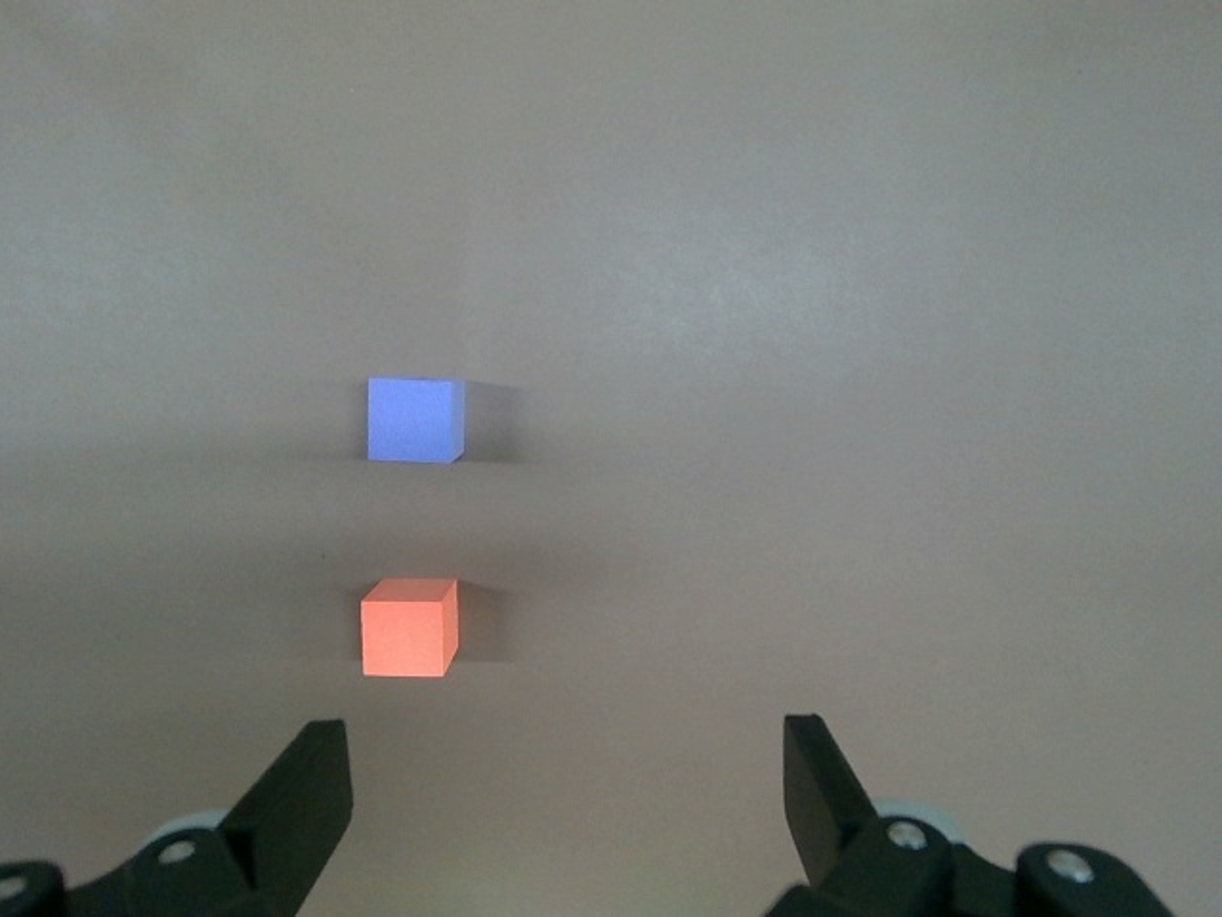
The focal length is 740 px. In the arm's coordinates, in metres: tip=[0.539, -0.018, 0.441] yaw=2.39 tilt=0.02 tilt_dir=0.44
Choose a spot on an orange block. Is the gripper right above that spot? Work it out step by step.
Orange block: at (409, 616)
Spot straight below the gripper: (600, 463)
Error right in the image: about -0.144 m
Error up in the image: about -0.108 m
Image right, in the arm's axes = (cos(yaw), sin(yaw)) = (cos(2.39), sin(2.39)) = (-0.731, 0.683)
Image up, in the arm's axes = (-sin(yaw), cos(yaw)) = (-0.683, -0.731)
Move = error right * image right + error up * image up = -0.144 * (-0.731, 0.683) + (-0.108) * (-0.683, -0.731) = (0.179, -0.019) m
Goal = tip + move = (0.539, -0.018) + (0.179, -0.019) = (0.718, -0.037) m
Length of the move = sqrt(0.179^2 + (-0.019)^2) = 0.180 m
Lined up (within 0.02 m)? 0.180 >= 0.02, so no
